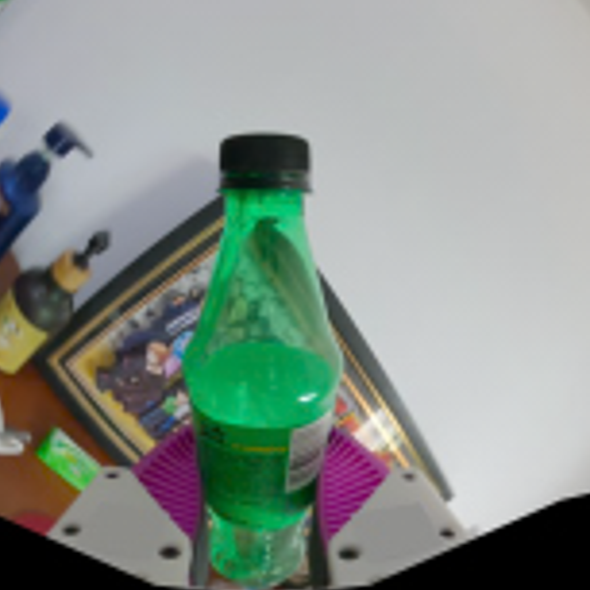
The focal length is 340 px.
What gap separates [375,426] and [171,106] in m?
0.514

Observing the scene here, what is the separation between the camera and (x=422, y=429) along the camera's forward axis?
1.649 ft

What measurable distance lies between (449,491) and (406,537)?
542 mm

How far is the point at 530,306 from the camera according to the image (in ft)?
1.591

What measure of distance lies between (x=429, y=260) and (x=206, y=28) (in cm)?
46.0

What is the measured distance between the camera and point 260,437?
90 mm

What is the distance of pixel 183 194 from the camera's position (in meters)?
0.398

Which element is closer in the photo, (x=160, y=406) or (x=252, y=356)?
(x=252, y=356)

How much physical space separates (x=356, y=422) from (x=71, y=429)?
1.232 feet

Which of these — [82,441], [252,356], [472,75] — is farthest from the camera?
[472,75]

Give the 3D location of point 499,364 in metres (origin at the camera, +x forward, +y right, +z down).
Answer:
(0.499, 0.359, 0.120)

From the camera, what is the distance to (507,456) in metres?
0.556

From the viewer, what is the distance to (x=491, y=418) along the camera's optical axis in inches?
20.55

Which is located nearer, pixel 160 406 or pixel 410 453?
pixel 160 406

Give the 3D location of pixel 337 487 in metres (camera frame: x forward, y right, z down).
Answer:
(0.096, 0.015, 0.062)

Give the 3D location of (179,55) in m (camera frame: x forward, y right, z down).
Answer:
(0.358, -0.151, -0.332)

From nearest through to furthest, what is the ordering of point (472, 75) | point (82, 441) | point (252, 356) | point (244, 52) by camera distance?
point (252, 356) → point (82, 441) → point (244, 52) → point (472, 75)

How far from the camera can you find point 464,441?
524 mm

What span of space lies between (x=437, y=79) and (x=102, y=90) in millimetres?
493

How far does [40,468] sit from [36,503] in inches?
1.82

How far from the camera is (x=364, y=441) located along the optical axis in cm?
44.1

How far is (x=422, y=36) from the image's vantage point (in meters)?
0.380
